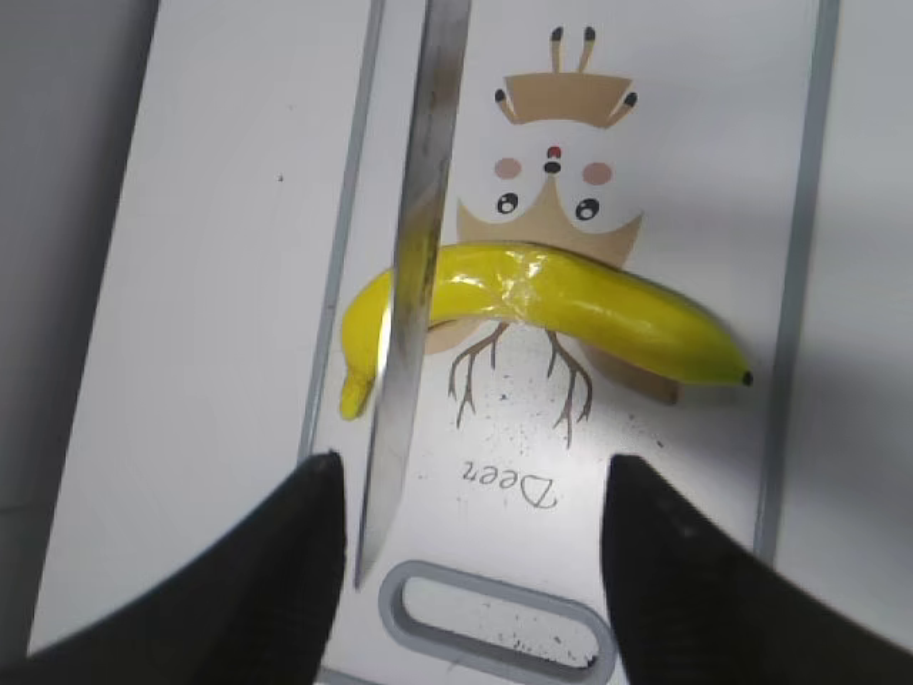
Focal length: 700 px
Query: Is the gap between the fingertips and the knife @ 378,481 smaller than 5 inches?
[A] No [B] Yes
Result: [A]
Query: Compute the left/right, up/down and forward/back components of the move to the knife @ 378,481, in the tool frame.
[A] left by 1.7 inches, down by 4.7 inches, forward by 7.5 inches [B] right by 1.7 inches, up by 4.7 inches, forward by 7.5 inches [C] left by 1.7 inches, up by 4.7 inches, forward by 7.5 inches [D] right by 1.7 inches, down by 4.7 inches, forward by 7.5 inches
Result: [A]
